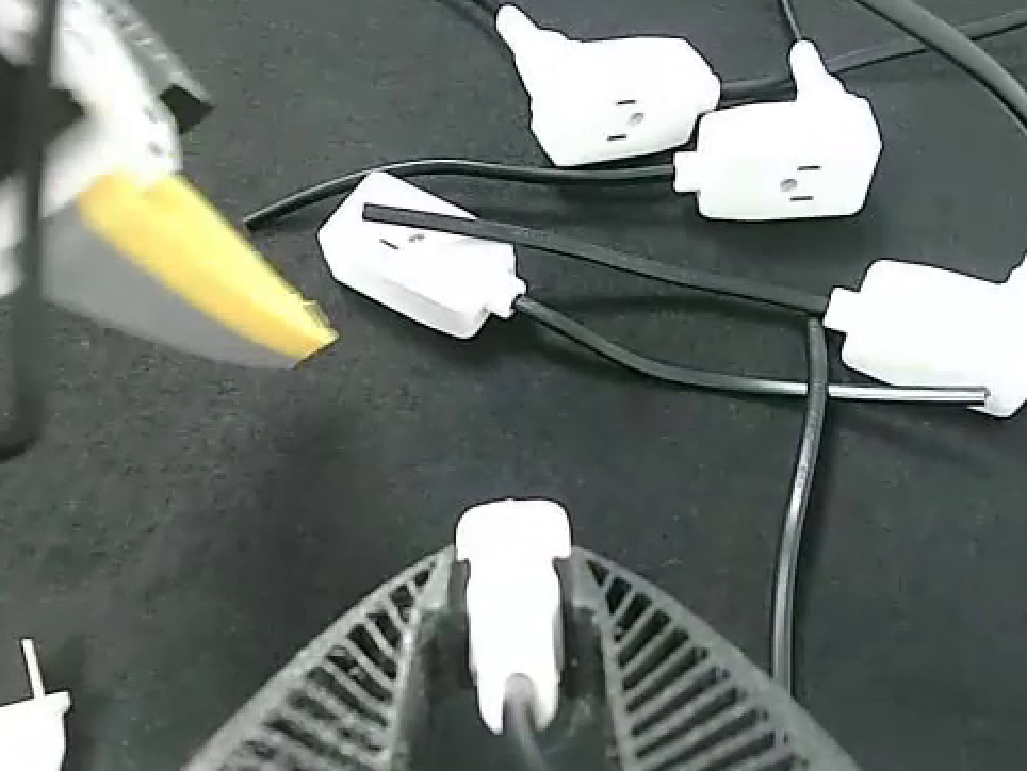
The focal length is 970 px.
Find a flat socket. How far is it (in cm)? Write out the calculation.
Location: (422, 258)
Edge pixels: (335, 213), (514, 303)
Span in pixels = sqrt((514 - 335)^2 + (303 - 213)^2) = 200 px
Physical span ≈ 5.6 cm
Distance = focal length * physical span / span in pixels = 970 * 5.6 / 200 = 27.2 cm
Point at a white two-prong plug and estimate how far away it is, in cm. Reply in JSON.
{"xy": [514, 635], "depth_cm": 12.3}
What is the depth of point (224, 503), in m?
0.254
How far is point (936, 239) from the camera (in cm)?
28.8
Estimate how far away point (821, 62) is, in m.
0.316
